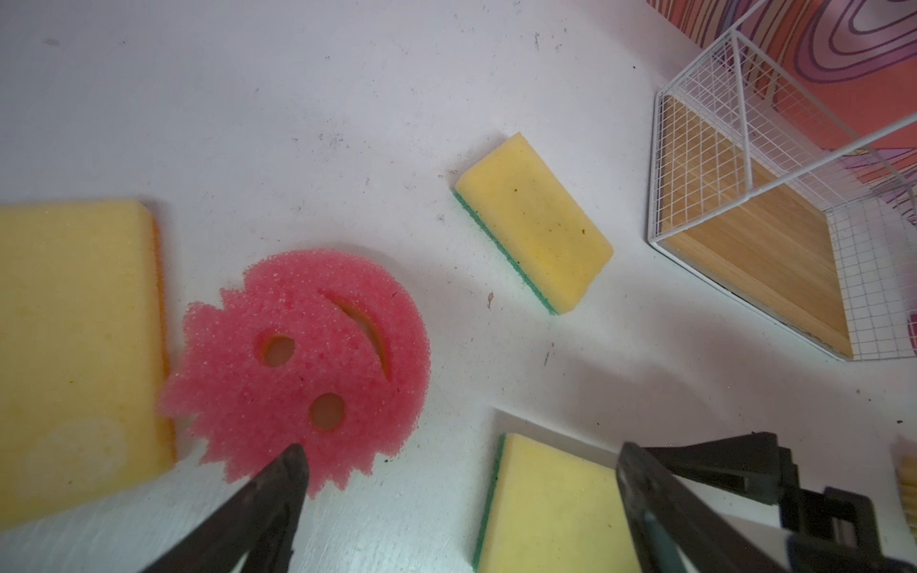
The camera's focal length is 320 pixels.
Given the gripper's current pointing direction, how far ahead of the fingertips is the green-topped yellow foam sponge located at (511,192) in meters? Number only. 0.166
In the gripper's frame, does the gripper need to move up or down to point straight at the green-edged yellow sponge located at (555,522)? down
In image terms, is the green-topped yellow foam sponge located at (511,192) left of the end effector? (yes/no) no
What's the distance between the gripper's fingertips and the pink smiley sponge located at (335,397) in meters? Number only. 0.072
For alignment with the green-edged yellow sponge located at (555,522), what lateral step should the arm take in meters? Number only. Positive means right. +0.052
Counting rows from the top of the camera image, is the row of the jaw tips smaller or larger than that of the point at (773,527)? smaller
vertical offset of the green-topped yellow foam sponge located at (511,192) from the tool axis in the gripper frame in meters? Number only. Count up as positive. +0.039
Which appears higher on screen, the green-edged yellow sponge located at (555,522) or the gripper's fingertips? the gripper's fingertips
